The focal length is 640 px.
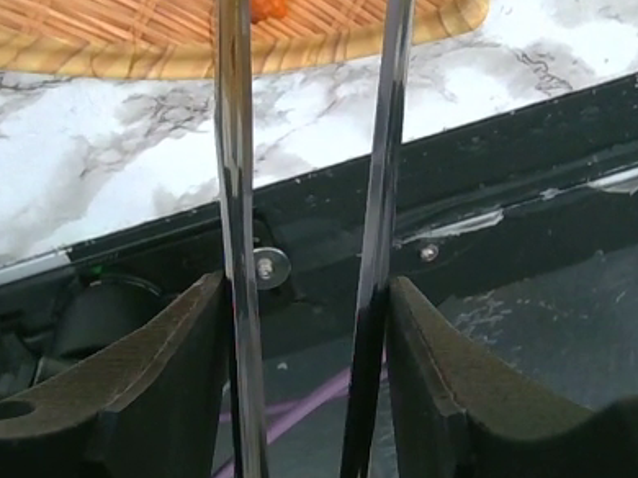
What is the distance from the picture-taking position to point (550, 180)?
0.379 meters

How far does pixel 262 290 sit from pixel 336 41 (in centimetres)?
17.7

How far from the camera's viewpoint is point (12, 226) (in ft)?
1.130

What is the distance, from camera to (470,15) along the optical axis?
0.239 metres

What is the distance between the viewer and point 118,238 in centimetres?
35.8

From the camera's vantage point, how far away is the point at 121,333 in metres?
0.325

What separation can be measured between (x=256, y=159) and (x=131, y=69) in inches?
3.65

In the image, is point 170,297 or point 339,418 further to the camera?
point 339,418

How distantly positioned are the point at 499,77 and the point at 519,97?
0.018m

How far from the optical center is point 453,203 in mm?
378

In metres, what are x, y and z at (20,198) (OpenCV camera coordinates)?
(-0.155, -0.021, 0.336)

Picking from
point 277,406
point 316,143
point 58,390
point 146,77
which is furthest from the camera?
point 277,406

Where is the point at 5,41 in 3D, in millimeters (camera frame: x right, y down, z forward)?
(-126, -79, 255)

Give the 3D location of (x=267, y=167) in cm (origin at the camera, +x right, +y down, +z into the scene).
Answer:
(-2.8, -3.9, 34.7)

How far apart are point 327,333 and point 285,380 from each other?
4.9 cm

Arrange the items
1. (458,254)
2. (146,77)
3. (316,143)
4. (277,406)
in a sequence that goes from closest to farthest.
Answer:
(146,77)
(316,143)
(458,254)
(277,406)

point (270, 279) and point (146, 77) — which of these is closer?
point (146, 77)

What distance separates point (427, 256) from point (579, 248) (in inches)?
4.11

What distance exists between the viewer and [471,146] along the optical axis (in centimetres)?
35.7

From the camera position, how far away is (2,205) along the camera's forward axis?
0.336 m

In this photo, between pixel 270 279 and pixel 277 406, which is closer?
pixel 270 279

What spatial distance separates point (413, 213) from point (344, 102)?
85 mm

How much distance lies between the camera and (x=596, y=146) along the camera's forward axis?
0.370 m
